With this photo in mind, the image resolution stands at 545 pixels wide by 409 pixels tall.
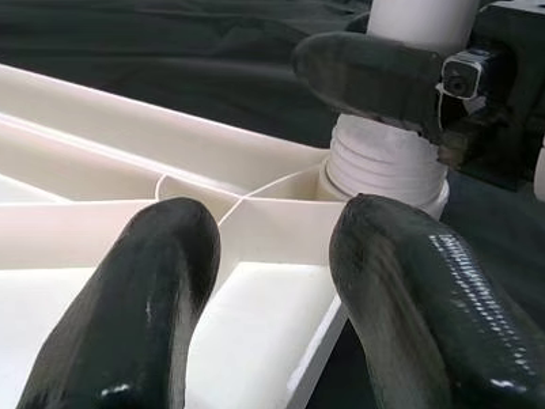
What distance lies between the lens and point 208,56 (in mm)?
411

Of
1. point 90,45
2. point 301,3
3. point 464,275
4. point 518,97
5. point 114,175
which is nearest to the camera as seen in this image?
point 464,275

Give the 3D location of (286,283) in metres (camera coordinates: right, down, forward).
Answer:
(0.005, 0.029, 0.205)

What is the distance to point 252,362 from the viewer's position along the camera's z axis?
6.41 inches

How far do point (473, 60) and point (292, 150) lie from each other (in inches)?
3.61

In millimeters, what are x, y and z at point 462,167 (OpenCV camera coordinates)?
(59, -12, 175)

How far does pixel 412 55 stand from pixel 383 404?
0.397 ft

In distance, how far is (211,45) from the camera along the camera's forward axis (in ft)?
1.411

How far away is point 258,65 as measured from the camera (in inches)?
16.03

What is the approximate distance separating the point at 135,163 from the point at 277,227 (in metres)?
0.066

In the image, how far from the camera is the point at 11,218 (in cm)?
18.1

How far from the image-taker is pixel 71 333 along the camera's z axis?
6.2 centimetres

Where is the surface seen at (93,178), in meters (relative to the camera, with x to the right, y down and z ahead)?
(-0.077, -0.011, 0.232)

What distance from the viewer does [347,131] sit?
21.0 centimetres

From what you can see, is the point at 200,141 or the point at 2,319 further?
the point at 200,141

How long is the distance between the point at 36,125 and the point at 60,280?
114 millimetres

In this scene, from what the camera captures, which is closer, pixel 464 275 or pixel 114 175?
pixel 464 275

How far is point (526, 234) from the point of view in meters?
0.270

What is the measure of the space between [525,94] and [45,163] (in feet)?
0.622

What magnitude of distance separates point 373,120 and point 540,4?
5.9 centimetres

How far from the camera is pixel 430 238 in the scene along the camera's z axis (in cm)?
7.5

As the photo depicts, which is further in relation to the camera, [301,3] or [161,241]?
[301,3]

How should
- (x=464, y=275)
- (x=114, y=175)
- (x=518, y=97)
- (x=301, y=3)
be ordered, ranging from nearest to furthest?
(x=464, y=275) → (x=518, y=97) → (x=114, y=175) → (x=301, y=3)
